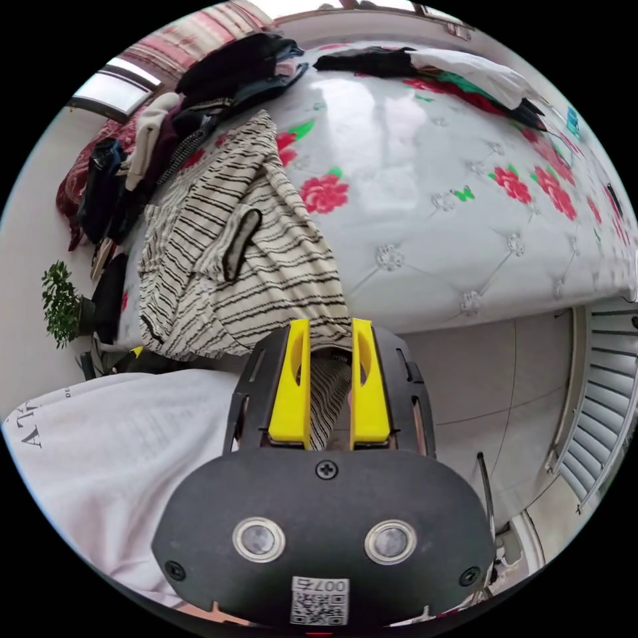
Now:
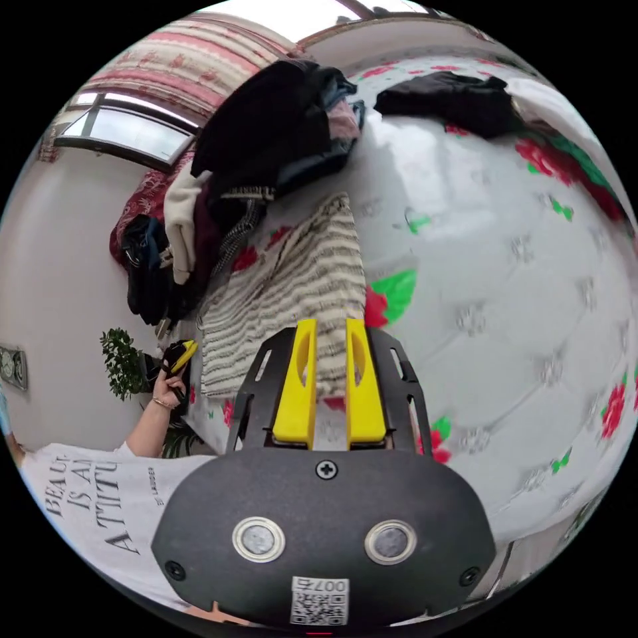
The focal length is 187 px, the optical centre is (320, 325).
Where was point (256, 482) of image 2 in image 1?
on the gripper
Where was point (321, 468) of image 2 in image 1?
on the gripper
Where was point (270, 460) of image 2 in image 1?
on the gripper
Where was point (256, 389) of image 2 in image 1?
on the gripper
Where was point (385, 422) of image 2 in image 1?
on the gripper
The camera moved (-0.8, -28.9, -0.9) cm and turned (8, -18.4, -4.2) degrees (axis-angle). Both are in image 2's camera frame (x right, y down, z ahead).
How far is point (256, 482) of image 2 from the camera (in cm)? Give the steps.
Match in image 1: it moves with the camera, so can't triangulate
Estimated depth ≈ 4.0 cm
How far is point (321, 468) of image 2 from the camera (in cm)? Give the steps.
Match in image 1: it moves with the camera, so can't triangulate
Estimated depth ≈ 4.5 cm
